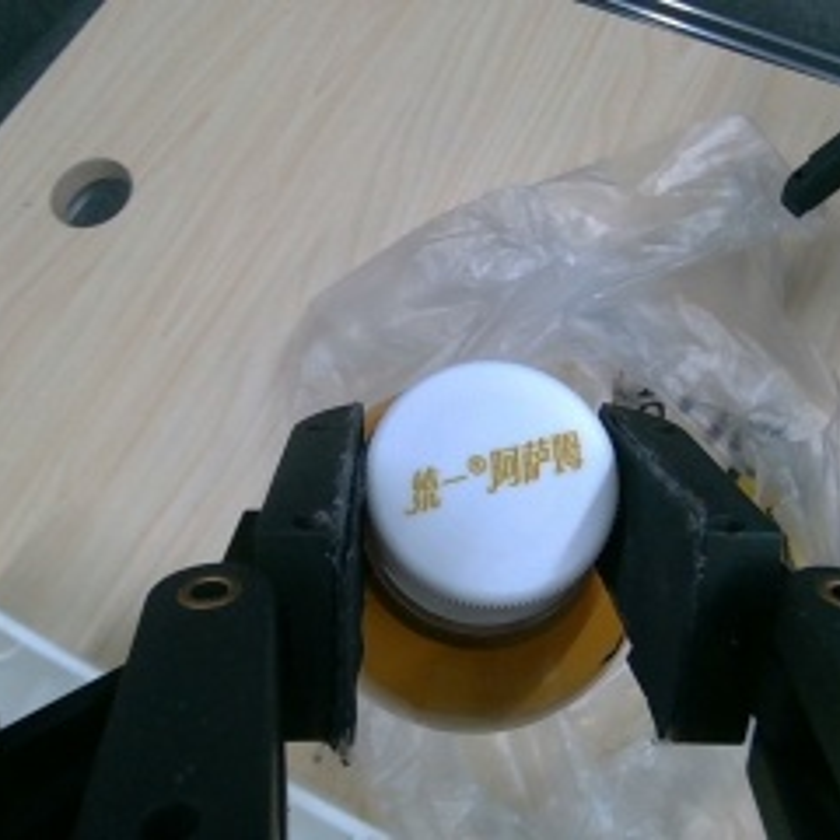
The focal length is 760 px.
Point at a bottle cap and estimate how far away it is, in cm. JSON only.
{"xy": [491, 467], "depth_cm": 9.2}
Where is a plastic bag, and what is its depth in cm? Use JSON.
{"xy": [600, 274], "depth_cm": 35.6}
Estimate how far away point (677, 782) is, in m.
0.320
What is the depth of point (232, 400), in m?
0.394
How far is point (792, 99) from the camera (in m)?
0.437
